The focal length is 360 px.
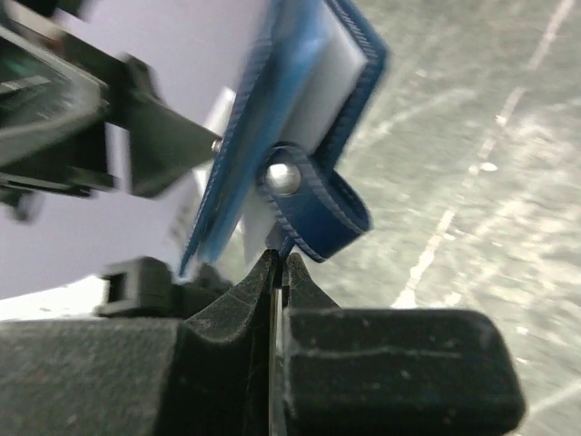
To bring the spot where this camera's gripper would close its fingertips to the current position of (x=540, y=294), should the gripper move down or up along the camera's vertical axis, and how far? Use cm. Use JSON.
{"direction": "down", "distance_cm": 3.2}

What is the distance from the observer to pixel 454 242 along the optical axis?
273 mm

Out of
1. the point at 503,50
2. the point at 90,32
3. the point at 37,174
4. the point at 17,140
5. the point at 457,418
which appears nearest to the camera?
the point at 457,418

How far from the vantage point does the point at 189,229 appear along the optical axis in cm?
67.6

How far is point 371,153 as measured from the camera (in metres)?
0.37

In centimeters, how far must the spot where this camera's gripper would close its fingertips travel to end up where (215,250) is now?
3.2

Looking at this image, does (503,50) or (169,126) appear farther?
(503,50)

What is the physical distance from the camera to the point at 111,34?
0.56m

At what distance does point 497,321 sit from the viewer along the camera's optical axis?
0.769ft

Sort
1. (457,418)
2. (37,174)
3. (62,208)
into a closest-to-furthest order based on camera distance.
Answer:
(457,418) → (37,174) → (62,208)

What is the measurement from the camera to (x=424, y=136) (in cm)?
32.1

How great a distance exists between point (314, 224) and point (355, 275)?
240 millimetres

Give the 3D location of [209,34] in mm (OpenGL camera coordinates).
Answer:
(-157, 323, -631)

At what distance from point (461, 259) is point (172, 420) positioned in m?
0.27

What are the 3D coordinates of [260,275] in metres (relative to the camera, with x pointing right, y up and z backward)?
(-0.012, -0.019, -0.115)

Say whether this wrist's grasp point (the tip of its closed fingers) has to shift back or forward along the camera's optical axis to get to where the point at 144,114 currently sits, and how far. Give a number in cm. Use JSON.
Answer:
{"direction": "forward", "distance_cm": 6.3}

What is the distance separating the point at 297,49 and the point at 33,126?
123 mm

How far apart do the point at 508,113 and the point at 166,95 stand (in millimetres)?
554

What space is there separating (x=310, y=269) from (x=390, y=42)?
26.4 cm

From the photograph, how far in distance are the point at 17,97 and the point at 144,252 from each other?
0.62m

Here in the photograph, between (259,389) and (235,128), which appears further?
(235,128)

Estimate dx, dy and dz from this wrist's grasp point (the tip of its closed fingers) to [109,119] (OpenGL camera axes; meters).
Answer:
(-0.117, 0.078, -0.077)

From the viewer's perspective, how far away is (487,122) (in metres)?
0.28

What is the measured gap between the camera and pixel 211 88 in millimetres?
666

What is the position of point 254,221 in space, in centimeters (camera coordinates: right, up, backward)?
(-1.6, -0.2, -13.8)

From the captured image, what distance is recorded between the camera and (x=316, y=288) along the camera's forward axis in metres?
0.10

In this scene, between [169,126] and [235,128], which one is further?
[169,126]
